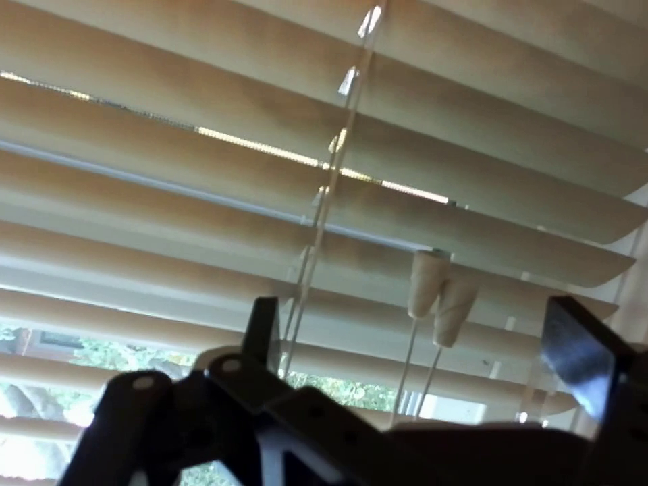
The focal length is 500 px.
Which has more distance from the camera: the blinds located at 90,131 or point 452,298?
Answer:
It would be point 452,298.
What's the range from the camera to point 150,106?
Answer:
6.0 inches.
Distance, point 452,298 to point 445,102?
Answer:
Just about 2.8 inches.
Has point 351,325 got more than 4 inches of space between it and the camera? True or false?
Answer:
true
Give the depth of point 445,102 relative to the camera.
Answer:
Roughly 6.6 inches.
